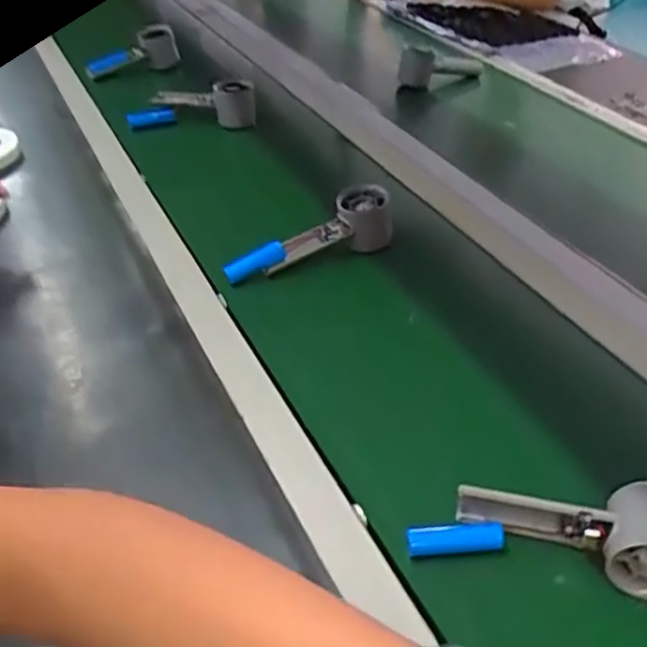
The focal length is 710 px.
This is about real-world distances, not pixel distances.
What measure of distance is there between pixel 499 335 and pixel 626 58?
587mm

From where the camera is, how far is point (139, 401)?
59.0 centimetres

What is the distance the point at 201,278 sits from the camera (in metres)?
0.740

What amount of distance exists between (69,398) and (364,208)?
0.351 metres

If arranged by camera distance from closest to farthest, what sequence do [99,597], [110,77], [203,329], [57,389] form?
1. [99,597]
2. [57,389]
3. [203,329]
4. [110,77]

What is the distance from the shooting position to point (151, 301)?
29.19 inches

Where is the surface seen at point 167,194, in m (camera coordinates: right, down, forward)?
(-0.229, -0.189, 1.050)

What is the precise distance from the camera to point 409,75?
1127mm

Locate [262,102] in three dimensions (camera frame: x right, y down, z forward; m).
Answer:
(-0.102, -0.368, 1.190)

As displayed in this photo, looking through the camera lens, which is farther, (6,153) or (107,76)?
(107,76)

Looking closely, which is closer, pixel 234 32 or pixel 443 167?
pixel 443 167

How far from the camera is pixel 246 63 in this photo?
1299 millimetres

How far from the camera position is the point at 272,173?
1031 millimetres

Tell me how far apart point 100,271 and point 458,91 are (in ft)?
2.278

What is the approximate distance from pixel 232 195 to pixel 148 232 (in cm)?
23.3

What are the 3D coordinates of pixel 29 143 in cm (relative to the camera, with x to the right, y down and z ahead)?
(-40.3, -24.6, 98.4)

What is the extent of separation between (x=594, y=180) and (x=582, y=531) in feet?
3.143

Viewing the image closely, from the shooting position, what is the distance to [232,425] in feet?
1.883

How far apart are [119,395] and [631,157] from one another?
999mm

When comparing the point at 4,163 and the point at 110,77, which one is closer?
the point at 4,163

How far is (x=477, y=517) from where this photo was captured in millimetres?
506

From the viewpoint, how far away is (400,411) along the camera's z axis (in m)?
0.782

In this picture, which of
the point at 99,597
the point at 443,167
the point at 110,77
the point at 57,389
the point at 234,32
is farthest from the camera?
the point at 234,32
